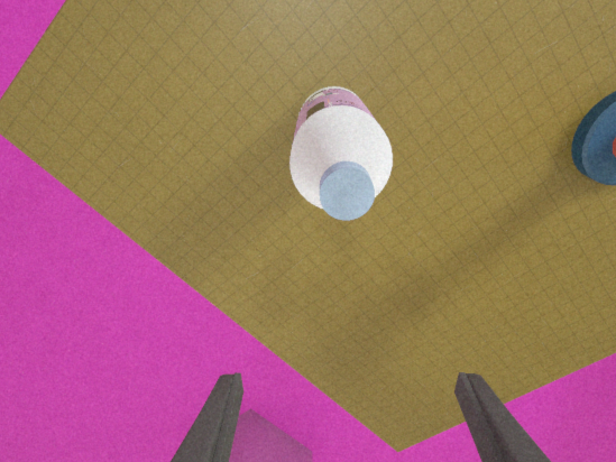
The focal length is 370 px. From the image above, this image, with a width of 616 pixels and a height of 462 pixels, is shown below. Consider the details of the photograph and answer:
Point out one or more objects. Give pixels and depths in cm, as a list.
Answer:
- bottle [338,145]: 22.3 cm

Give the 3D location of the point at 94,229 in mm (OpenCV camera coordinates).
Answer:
(-683, -2, 1201)

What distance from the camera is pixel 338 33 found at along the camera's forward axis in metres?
0.335

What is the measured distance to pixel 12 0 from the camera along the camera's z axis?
3.050ft

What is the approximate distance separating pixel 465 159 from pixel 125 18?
33.8 centimetres

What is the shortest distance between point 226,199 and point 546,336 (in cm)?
44.9

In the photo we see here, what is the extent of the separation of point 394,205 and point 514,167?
125mm

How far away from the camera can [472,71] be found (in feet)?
1.137

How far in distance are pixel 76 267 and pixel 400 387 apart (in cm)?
118.4

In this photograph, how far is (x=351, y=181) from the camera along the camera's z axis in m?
0.200

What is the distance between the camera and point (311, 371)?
0.522 m

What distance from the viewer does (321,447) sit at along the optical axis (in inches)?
67.10

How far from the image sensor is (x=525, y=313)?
0.469m

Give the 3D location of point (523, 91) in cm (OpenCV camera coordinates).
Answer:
(19.9, -12.8, 35.3)

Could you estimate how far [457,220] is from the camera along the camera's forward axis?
0.412 metres
